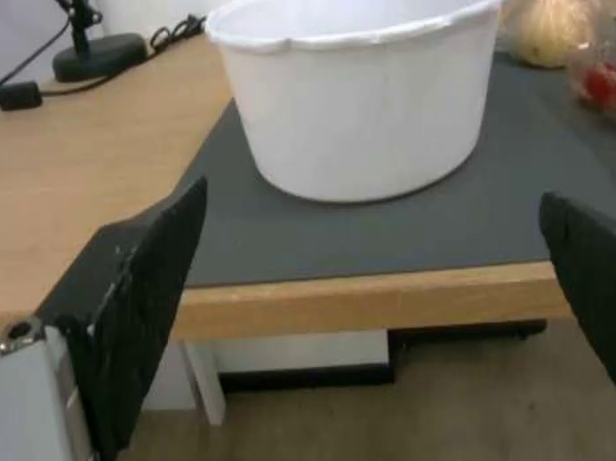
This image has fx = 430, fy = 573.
**How far off is point (476, 39) from whoever took this picture? (Unit: centimetres) Digits only.**
25

**Please verify whether the lens is less than 60 cm from point (270, 64). Reply YES or NO.**
YES

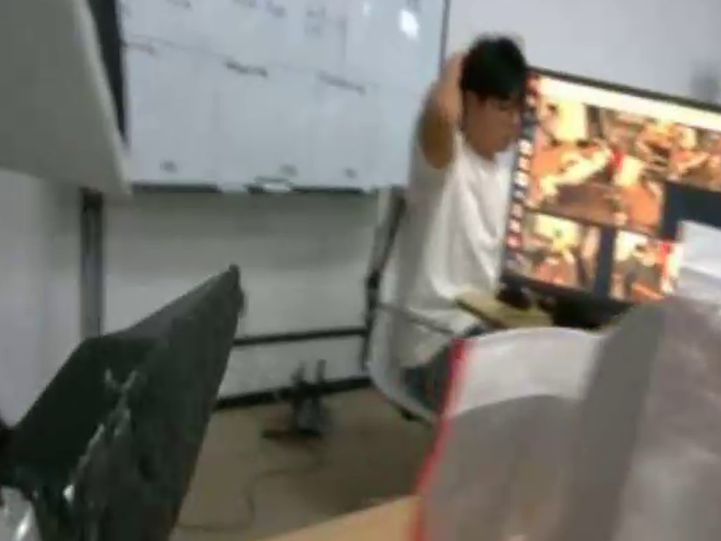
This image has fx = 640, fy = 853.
**How far off is point (257, 333) from whoever took this picture? (Unit: centimetres) Digits only.**
316

**Please verify whether the lens is less than 600 cm from point (650, 15). Reply YES or NO.**
YES

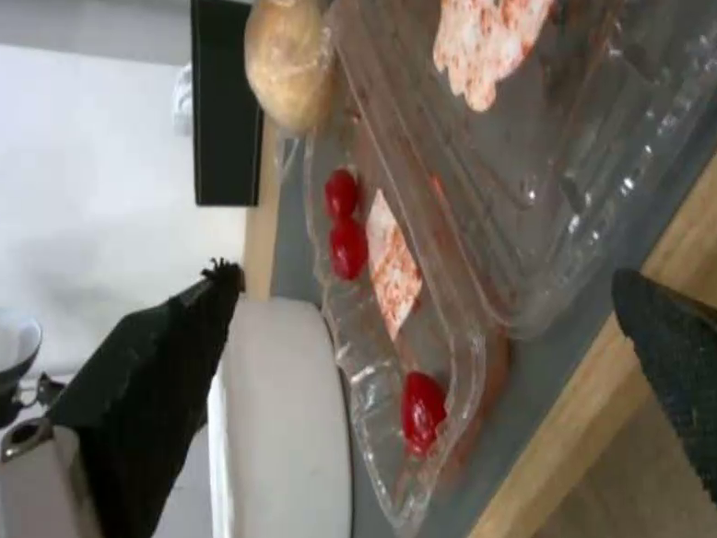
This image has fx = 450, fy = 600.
**How far off is point (483, 181) from whoever took this picture? (Unit: centimetres) Digits only.**
18

**Please verify whether the lens is less than 9 cm from point (428, 170). Reply YES or NO.**
NO

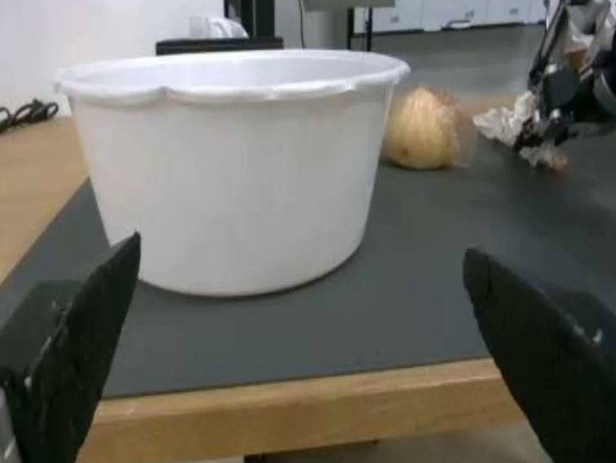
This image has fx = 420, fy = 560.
**How far off is point (450, 373) from whoever took this picture? (Unit: centimetres) Digits only.**
20

**Please verify whether the lens is less than 54 cm from point (298, 214). Reply YES or NO.**
YES

